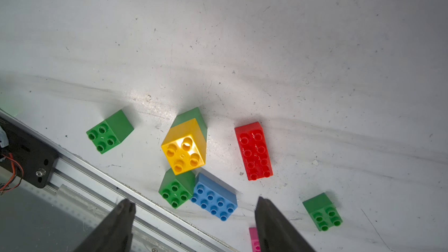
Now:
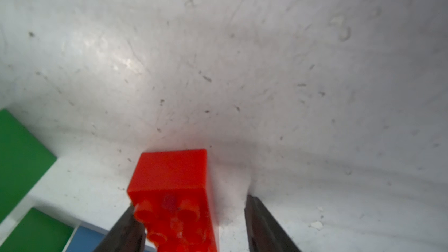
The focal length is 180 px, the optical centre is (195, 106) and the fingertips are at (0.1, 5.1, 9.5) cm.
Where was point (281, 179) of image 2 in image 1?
[295, 135]
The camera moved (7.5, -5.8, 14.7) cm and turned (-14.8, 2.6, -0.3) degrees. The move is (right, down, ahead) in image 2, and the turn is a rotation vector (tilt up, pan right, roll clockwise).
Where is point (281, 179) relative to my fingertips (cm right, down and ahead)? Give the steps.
Same point in image 1: (295, 135)
Lens distortion: small
Corrected for the turn = (295, 135) rotated by (14.8, -2.6, 0.3) degrees = (284, 89)
Parallax in y = 89 - 179 = -90 px
Pixels from centre = 89 - 106 = -17 px
Depth = (focal length * move down - pixels from centre * move ahead) / parallax = (180 * (-5.8) - (-17) * 14.7) / (-90) = (-1044 - (-249.9)) / (-90) = -794.1 / (-90) = 8.8 cm
Right of the camera ~ 4.2 cm
Down from the camera ~ 3.3 cm
Offset = (right, down, depth) - fingertips = (4.2, 3.3, 8.8) - (0.1, 5.1, 9.5) = (4.1, -1.8, -0.7) cm
Would the fingertips close on that exact spot? no
